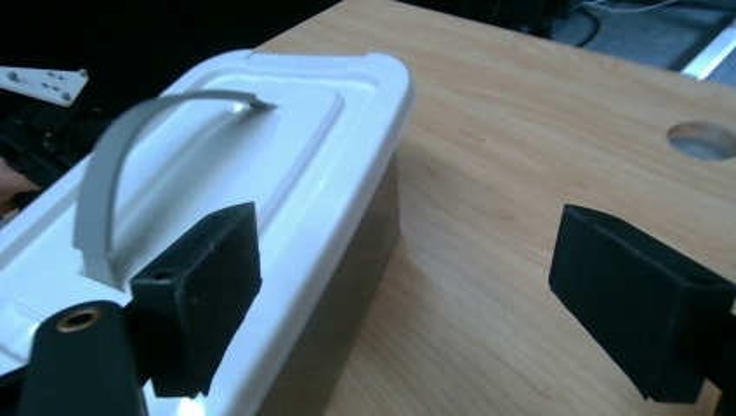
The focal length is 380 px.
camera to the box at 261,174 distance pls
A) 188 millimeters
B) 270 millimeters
A) 188 millimeters
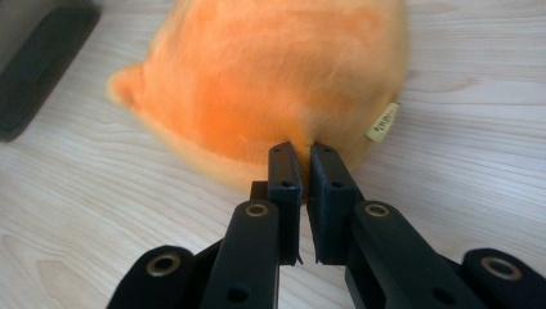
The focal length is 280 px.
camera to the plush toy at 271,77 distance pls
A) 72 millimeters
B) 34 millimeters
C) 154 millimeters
C) 154 millimeters
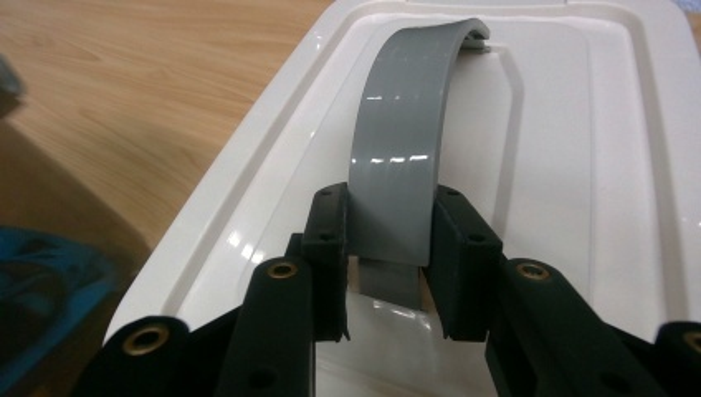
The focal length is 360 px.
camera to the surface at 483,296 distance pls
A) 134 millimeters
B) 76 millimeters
B) 76 millimeters
